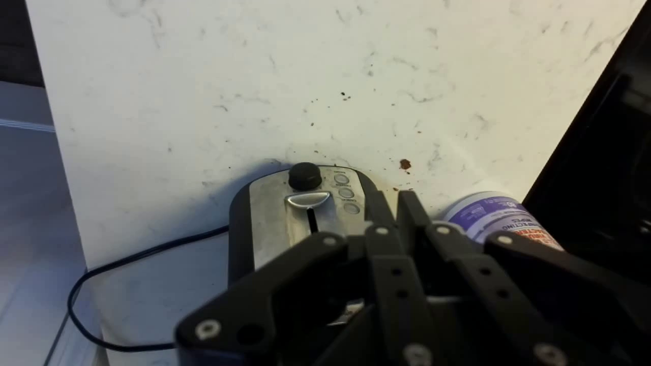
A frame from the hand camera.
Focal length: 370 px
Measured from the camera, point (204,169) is 349 millimetres away.
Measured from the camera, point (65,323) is 576 millimetres away.
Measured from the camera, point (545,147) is 408 millimetres away.
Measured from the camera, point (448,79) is 341 millimetres away.
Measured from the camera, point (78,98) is 294 millimetres away.
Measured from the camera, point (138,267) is 407 millimetres away.
